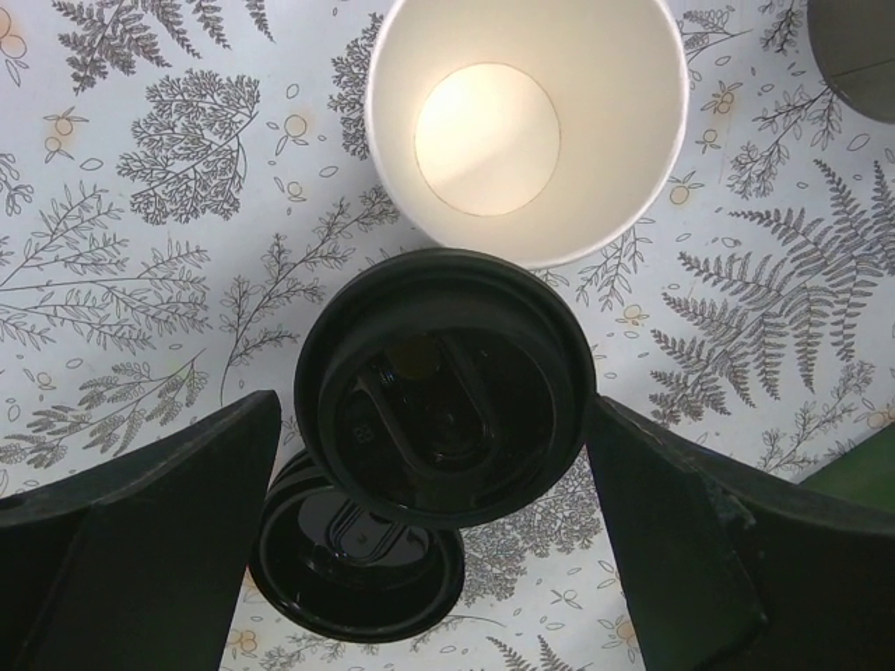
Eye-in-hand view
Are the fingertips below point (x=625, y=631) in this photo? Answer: no
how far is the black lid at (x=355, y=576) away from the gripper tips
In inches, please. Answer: 5 in
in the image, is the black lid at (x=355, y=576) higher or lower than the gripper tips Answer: lower
